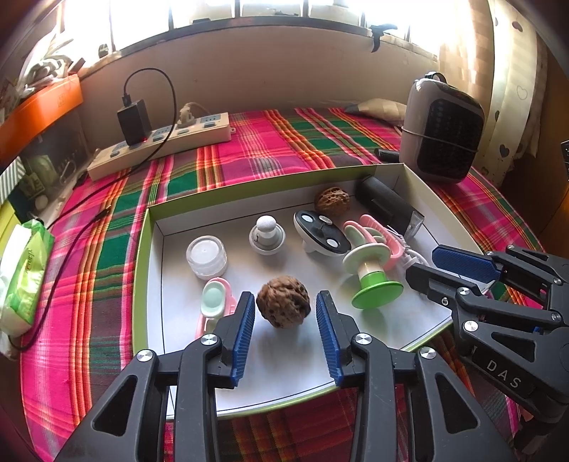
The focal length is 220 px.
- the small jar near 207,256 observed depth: 0.136 m.
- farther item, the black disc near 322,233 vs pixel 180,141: Pixel 180,141.
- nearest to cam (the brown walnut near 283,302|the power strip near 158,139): The brown walnut.
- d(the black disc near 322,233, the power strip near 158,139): 0.277 m.
